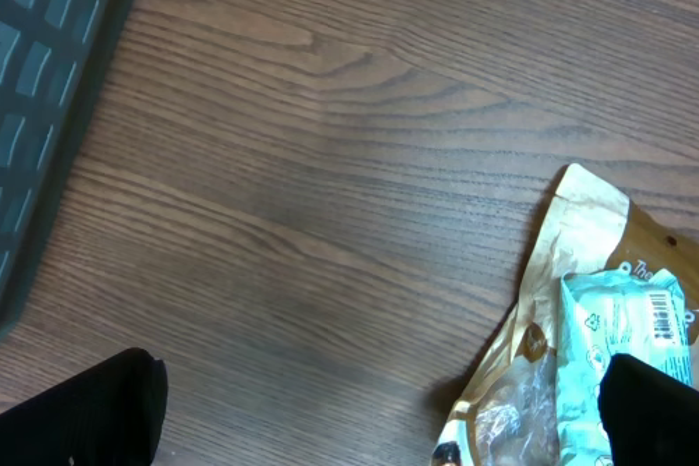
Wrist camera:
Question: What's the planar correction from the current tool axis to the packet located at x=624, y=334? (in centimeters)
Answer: Go 13.2 cm to the right and 8.8 cm down.

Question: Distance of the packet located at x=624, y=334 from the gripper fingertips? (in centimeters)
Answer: Something like 19.6 cm.

